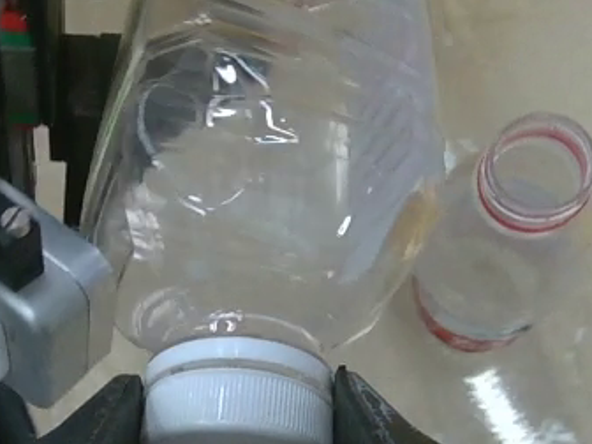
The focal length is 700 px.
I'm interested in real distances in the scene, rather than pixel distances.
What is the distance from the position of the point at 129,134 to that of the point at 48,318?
42mm

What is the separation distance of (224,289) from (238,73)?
0.048 metres

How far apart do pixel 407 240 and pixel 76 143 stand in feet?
0.309

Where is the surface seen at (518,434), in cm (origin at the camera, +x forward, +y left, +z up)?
(38.1, -12.3, -11.7)

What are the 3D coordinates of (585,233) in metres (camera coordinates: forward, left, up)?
(0.407, -0.164, -0.007)

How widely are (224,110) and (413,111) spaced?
0.158ft

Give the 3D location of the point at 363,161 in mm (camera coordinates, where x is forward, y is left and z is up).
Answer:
(160, -15, 13)

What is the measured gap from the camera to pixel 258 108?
15.1 cm

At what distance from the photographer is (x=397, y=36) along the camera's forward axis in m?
0.181

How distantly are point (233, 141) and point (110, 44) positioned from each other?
0.183ft

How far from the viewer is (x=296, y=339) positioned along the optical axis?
140 millimetres

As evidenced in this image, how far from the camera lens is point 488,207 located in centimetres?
20.3

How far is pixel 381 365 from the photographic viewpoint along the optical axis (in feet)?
1.323

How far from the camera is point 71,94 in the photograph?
0.184 m

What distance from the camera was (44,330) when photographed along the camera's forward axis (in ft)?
0.438

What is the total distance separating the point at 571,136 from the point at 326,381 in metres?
0.109

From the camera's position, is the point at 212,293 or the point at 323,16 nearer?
the point at 212,293

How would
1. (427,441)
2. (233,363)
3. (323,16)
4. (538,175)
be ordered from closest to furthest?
(427,441), (233,363), (323,16), (538,175)

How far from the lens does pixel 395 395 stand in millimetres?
397

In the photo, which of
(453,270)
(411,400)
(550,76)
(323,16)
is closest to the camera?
(323,16)

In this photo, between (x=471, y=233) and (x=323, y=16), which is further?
(x=471, y=233)

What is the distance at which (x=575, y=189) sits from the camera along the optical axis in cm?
19.6

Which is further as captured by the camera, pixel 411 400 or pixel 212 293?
pixel 411 400
